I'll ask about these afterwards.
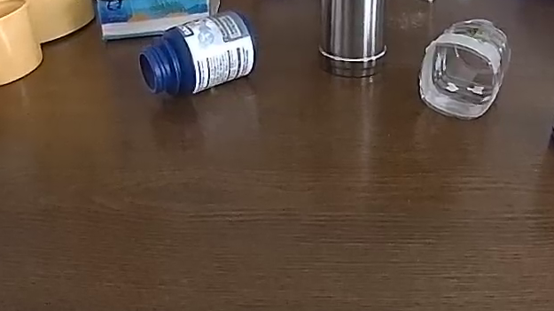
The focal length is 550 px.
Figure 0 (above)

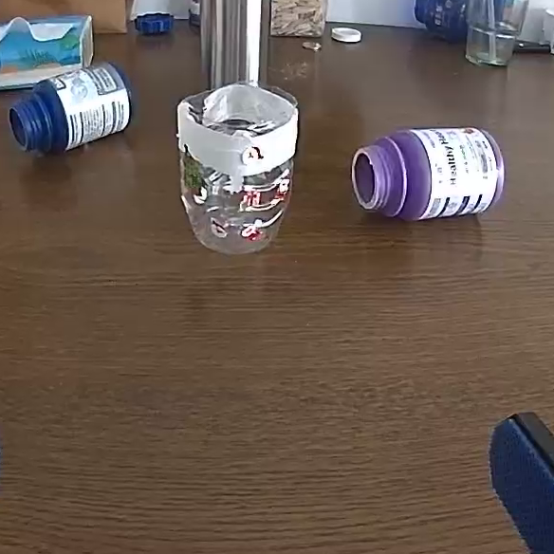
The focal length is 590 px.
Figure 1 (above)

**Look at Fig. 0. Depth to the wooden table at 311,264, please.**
31.3 cm

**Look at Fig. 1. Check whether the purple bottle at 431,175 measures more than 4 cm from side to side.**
yep

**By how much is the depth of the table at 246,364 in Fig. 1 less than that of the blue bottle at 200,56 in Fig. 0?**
14.3 cm

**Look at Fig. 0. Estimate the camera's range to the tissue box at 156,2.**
55.8 cm

